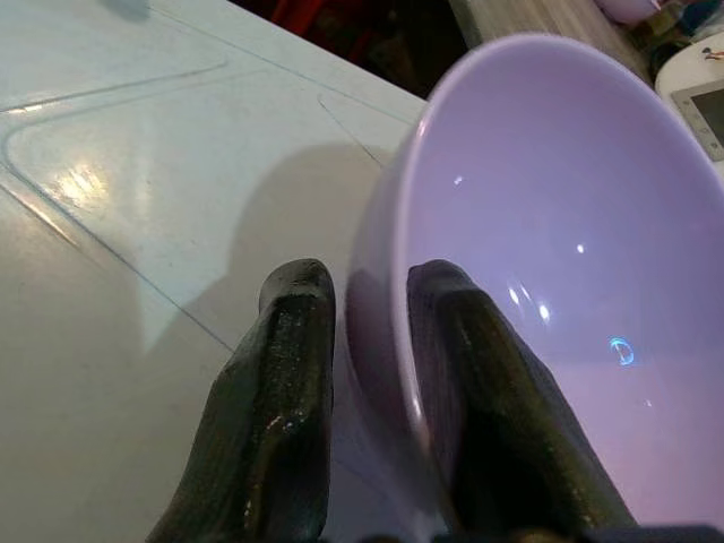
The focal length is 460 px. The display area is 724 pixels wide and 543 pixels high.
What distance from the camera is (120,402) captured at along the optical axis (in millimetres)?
92

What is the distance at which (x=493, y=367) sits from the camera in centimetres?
6.4

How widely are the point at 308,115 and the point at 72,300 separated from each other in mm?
106

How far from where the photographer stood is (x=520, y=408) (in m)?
0.060

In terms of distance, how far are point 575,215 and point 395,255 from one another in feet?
0.334

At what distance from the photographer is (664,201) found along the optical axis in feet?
0.492

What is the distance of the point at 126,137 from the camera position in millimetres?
122

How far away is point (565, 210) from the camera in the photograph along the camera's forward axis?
0.498ft

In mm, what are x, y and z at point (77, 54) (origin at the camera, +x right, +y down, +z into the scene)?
(-78, -58, 126)

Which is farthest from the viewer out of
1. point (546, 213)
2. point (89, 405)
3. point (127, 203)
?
point (546, 213)

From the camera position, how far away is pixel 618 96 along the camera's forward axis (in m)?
0.129

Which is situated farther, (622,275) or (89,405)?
(622,275)

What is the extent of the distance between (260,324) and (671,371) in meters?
0.152

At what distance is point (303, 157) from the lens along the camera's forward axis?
0.517 ft

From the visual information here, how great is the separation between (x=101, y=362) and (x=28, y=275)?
23mm

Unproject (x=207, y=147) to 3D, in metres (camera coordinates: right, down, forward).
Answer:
(-0.045, -0.035, 0.135)

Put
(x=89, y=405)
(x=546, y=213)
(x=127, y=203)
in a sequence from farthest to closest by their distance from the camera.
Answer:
(x=546, y=213) > (x=127, y=203) > (x=89, y=405)

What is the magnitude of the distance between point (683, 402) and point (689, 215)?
62 millimetres

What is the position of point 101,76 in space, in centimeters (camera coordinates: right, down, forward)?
(-7.2, -5.2, 12.7)

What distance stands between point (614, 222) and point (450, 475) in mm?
123

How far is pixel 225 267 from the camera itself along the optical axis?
119 millimetres

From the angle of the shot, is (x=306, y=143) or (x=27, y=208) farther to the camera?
(x=306, y=143)
